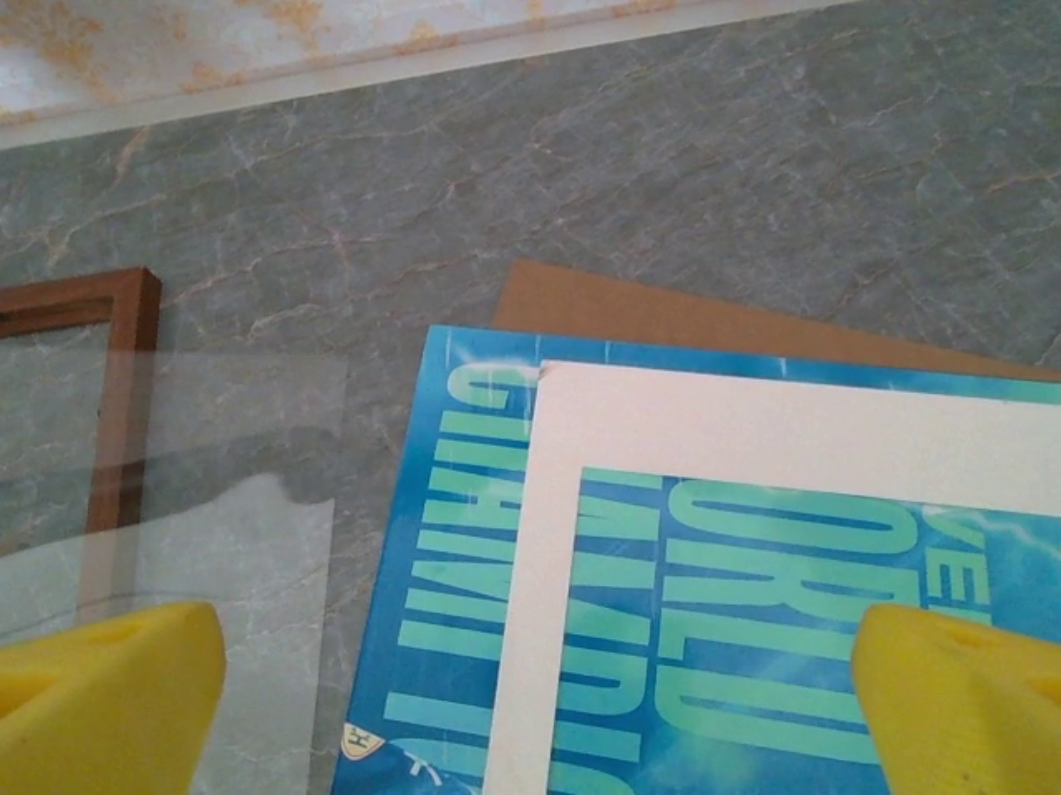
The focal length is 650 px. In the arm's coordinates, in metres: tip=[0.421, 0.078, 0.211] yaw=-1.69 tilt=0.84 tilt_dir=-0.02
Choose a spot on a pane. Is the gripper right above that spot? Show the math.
Pane: pixel (53, 368)
Spot straight below the gripper: (591, 643)
Gap right in the picture ≈ -0.278 m
Gap up in the picture ≈ 0.137 m
Picture right, in the arm's axes = (cos(yaw), sin(yaw)) = (cos(-1.69), sin(-1.69)) = (-0.119, -0.993)
Picture up, in the arm's axes = (-sin(yaw), cos(yaw)) = (0.993, -0.119)
Move = gap right × picture right + gap up × picture up = -0.278 × (-0.119, -0.993) + 0.137 × (0.993, -0.119) = (0.169, 0.260) m
Target = tip + move = (0.421, 0.078) + (0.169, 0.260) = (0.590, 0.338) m
Distance to move = √(0.169² + 0.260²) = 0.310 m
Lined up (within 0.02 m)? 0.310 ≥ 0.02, so no
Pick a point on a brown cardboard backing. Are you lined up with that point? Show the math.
Brown cardboard backing: pixel (547, 298)
Spot straight below the gripper: (591, 643)
Gap right in the picture ≈ -0.016 m
Gap up in the picture ≈ 0.162 m
Picture right, in the arm's axes = (cos(yaw), sin(yaw)) = (cos(-1.69), sin(-1.69)) = (-0.119, -0.993)
Picture up, in the arm's axes = (-sin(yaw), cos(yaw)) = (0.993, -0.119)
Move = gap right × picture right + gap up × picture up = -0.016 × (-0.119, -0.993) + 0.162 × (0.993, -0.119) = (0.163, -0.003) m
Target = tip + move = (0.421, 0.078) + (0.163, -0.003) = (0.584, 0.075) m
Distance to move = √(0.163² + (-0.003)²) = 0.163 m
Lined up (within 0.02 m)? 0.163 ≥ 0.02, so no
